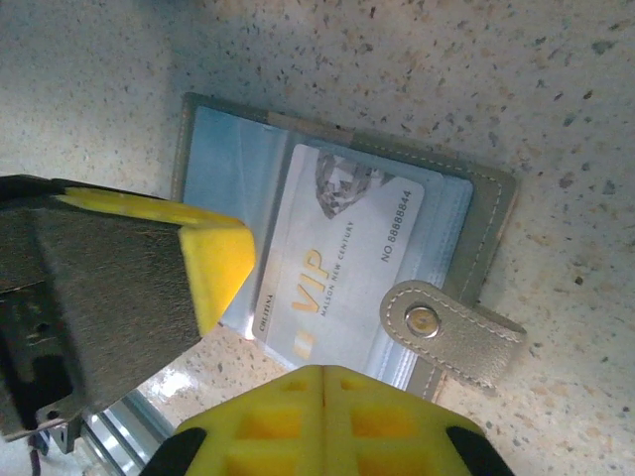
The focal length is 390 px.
3D distance between the white credit card at (343, 259) and the tab clasp at (457, 333) (millimeters) ... 48
the tab clasp at (457, 333) depth (from camera) (millimeters) ... 109
depth reading for the white credit card at (343, 259) (millimeters) ... 141
range to the spot at (106, 262) (millimeters) ... 101
the spot at (136, 323) range from camera (millimeters) ... 108
